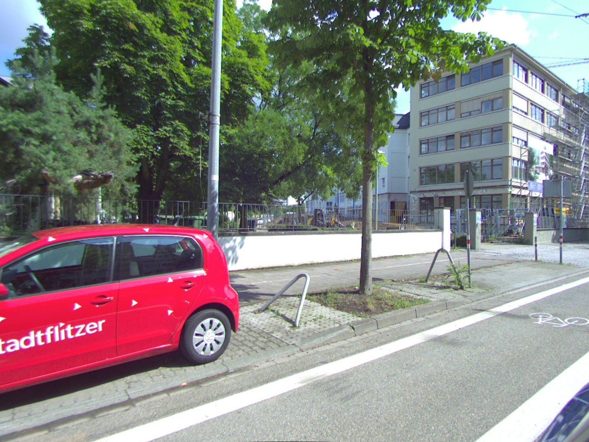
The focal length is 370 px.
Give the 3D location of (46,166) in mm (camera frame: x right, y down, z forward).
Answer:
(-5884, -1240, 8603)

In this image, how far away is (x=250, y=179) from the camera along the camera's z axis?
18807 mm

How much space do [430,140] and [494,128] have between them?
428 inches

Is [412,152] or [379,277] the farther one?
[412,152]

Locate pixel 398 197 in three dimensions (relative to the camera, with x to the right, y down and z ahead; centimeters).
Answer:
(1840, -401, 6467)

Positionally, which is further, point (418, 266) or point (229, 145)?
point (229, 145)

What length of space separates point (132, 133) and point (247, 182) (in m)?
6.27

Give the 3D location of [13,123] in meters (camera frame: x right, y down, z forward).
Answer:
(-7.74, -2.58, 9.96)

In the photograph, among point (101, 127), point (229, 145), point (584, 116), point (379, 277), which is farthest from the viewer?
point (584, 116)

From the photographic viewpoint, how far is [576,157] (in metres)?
52.1

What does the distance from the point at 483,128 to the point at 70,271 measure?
162 ft

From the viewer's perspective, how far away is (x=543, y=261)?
13.4 metres

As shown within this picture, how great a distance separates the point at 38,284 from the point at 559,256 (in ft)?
61.1

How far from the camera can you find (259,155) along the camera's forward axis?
18.7 m

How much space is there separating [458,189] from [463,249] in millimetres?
33570

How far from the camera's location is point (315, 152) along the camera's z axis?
802 inches

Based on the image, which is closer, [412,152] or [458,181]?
[458,181]

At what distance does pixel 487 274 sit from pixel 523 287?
1.63m

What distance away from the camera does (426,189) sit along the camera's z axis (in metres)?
50.9

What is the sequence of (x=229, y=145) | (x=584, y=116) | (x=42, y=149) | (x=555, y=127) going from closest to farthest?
(x=42, y=149) → (x=229, y=145) → (x=555, y=127) → (x=584, y=116)

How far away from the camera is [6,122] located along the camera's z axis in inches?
384

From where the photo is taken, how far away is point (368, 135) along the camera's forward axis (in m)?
6.69

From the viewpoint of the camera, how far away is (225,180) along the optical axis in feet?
60.0
